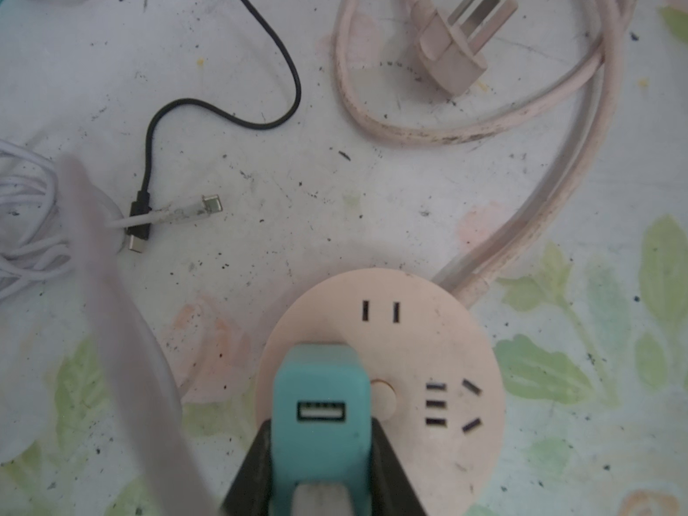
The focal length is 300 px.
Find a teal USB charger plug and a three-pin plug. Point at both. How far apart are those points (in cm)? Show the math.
Teal USB charger plug: pixel (319, 412), depth ≈ 7.7 cm
Three-pin plug: pixel (450, 65), depth ≈ 13.9 cm
Difference in the image plane ≈ 13.9 cm
Depth difference = 13.9 − 7.7 = 6.2 cm
Straight-line distance = √(difference in the image plane² + depth difference²) = √(13.9² + 6.2²) = 15.2 cm
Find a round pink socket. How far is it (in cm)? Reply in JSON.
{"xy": [432, 354], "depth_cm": 11.6}
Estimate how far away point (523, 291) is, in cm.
15.0
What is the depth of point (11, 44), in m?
0.171
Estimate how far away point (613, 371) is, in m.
0.146
